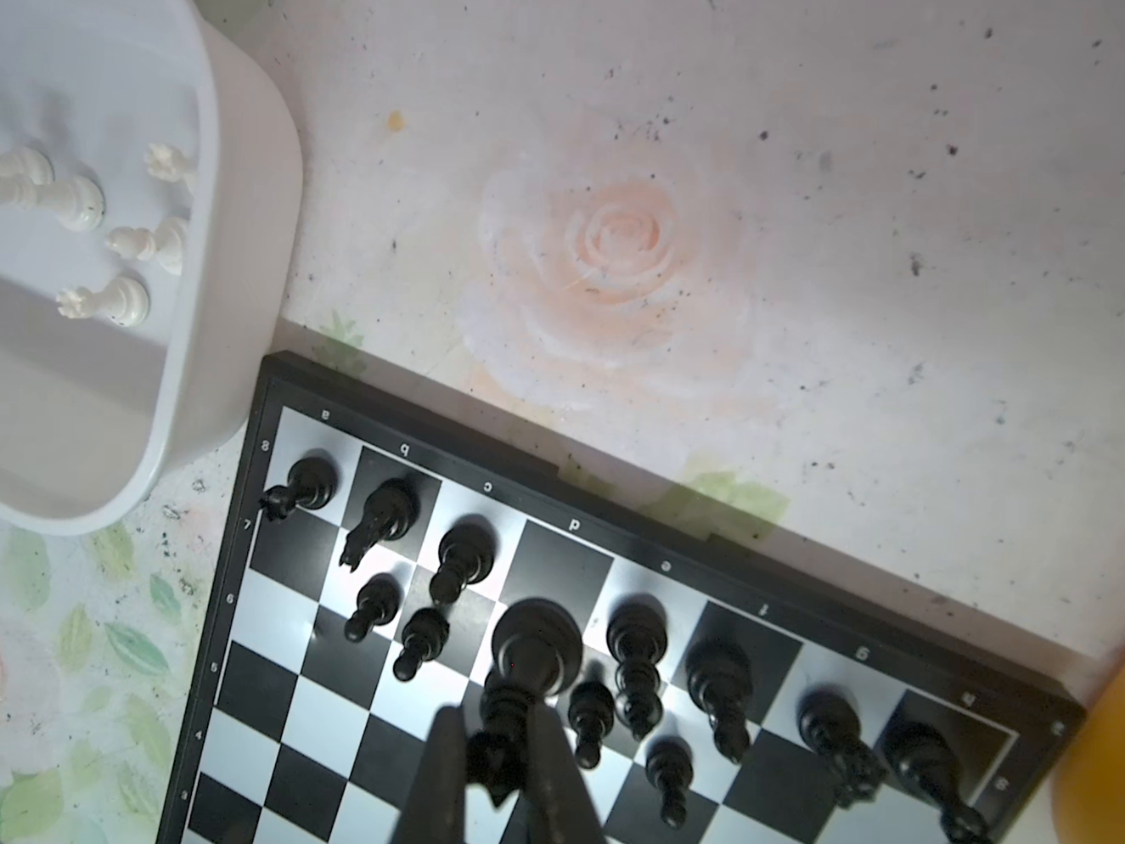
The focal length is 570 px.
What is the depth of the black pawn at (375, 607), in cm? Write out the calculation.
Real size ≈ 2.5 cm
Edges: (362, 640), (389, 575)
Size in pixels = √((389 − 362)² + (640 − 575)²) = 70 px
Depth = focal length × real size / size in pixels = 570 × 2.5 / 70 = 20.4 cm
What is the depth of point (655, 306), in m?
0.190
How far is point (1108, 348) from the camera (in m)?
0.165
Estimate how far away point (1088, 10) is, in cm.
15.4
